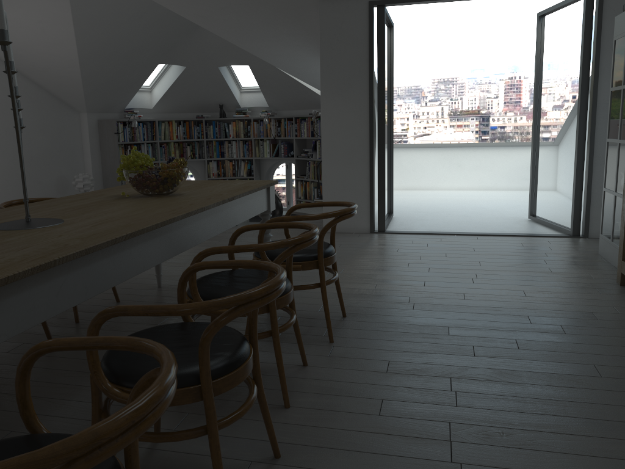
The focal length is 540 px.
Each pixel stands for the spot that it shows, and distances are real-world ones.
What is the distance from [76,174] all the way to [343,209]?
7.33 meters

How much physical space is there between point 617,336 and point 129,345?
8.98ft

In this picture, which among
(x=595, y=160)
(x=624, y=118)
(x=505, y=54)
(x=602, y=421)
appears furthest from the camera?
(x=505, y=54)

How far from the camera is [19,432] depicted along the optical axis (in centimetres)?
215

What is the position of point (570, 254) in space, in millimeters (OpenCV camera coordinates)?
(2262, 322, 4745)

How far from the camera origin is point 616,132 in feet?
54.3

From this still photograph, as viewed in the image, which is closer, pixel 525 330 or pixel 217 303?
pixel 217 303

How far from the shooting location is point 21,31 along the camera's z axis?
6.63m

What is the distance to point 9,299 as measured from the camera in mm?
1485

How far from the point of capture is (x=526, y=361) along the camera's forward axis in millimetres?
2661

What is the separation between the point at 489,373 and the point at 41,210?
2262 mm

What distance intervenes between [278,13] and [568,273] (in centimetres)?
394

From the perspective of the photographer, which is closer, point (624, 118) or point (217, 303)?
point (217, 303)

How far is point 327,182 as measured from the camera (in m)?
5.93

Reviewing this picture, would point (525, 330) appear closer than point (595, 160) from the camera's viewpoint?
Yes

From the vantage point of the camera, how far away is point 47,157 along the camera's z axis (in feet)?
27.2

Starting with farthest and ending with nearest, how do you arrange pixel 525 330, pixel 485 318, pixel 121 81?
pixel 121 81 → pixel 485 318 → pixel 525 330

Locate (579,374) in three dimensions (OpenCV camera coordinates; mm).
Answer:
(1244, 725, 2520)

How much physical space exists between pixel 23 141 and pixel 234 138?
12.6 feet

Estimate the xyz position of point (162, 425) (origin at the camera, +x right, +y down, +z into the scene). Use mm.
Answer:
(-603, 829, 2168)

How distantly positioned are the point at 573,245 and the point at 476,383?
3.20m

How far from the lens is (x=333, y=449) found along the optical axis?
1.98 m

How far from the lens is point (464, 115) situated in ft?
70.1
